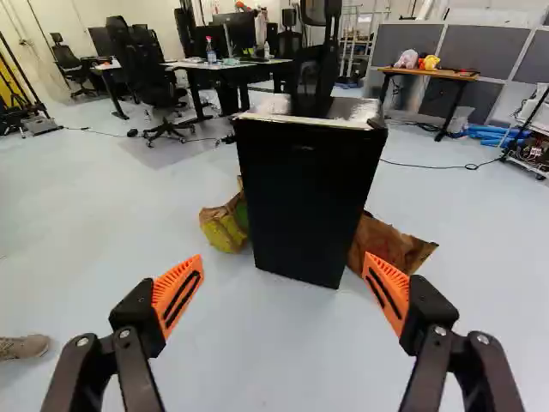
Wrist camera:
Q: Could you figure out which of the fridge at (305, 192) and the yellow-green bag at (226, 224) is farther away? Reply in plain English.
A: Farther: the yellow-green bag
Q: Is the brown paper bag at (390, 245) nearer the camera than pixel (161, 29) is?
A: yes
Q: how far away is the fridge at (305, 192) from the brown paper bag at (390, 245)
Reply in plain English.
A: Straight line: 0.55 metres.
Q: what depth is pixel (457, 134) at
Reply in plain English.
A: Depth: 2.53 metres.
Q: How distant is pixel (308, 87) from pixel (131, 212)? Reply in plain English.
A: My estimate is 1.52 metres.
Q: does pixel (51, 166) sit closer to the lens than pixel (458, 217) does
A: no
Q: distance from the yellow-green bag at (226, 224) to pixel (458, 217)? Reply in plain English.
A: Best guess: 1.60 metres.
